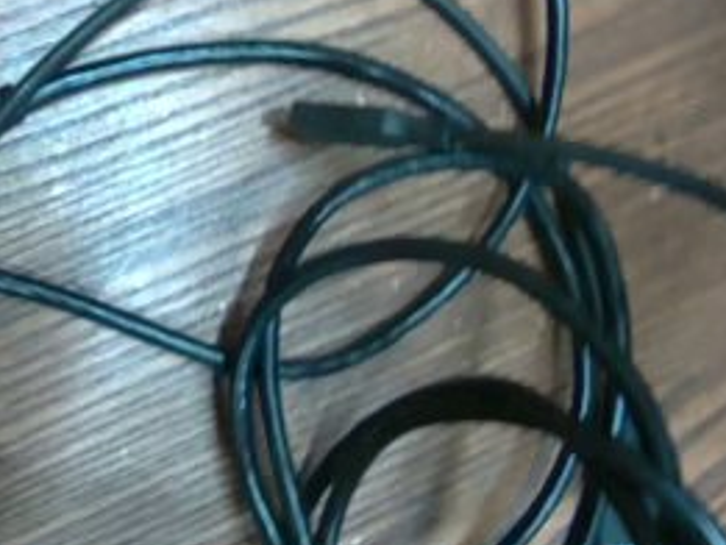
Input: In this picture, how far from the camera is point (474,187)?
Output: Approximately 0.222 m.
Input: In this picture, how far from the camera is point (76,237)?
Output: Approximately 0.186 m.
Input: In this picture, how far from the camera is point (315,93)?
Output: Approximately 0.206 m.
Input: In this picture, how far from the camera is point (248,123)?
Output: Approximately 0.200 m.
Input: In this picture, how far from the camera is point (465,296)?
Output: Approximately 0.221 m.
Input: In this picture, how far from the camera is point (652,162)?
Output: Approximately 0.236 m.
